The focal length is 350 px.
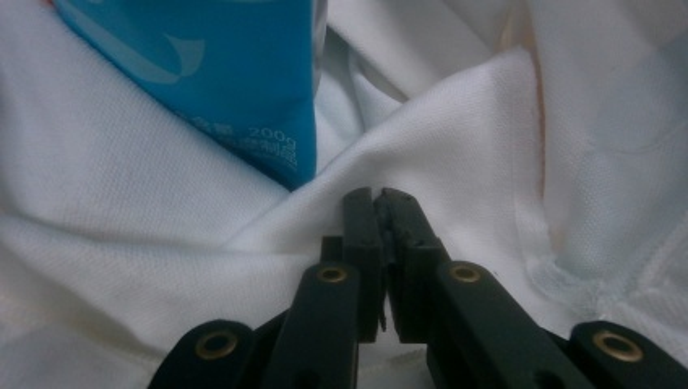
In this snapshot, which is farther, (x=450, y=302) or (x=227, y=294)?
(x=227, y=294)

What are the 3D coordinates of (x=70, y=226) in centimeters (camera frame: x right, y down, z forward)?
(-7.9, 0.9, 10.1)

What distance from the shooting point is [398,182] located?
0.13 m

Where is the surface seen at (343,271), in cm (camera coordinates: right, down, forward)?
(0.0, 1.6, 7.2)

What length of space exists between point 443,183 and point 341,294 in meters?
0.08

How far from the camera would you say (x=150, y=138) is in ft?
0.37

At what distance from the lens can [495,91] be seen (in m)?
0.13

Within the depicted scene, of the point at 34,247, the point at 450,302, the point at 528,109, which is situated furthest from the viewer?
the point at 528,109

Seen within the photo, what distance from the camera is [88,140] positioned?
104 mm

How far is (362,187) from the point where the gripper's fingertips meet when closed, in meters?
0.01

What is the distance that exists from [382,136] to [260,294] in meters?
0.07

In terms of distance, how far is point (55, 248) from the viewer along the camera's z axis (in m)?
0.10

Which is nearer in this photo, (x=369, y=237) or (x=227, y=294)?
(x=369, y=237)

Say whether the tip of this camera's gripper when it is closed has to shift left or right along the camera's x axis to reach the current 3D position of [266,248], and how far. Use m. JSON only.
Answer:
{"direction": "left", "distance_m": 0.035}

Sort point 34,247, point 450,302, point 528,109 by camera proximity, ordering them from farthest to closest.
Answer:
point 528,109 → point 34,247 → point 450,302

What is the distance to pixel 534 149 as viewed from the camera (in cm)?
14.7

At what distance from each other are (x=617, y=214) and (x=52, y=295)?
188mm

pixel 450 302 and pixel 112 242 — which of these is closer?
pixel 450 302

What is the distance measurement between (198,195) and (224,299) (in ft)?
0.12

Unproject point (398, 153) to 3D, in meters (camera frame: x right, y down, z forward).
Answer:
(0.019, -0.014, 0.121)

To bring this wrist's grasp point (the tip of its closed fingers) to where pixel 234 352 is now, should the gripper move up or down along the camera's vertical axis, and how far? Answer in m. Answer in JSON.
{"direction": "down", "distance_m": 0.018}

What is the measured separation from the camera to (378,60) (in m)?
0.16

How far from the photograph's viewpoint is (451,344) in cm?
6.6

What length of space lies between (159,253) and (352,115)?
0.10 metres

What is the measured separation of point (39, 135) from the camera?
10.4 cm

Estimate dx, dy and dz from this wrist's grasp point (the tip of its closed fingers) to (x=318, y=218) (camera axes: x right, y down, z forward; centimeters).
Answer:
(-1.7, 0.2, 1.1)
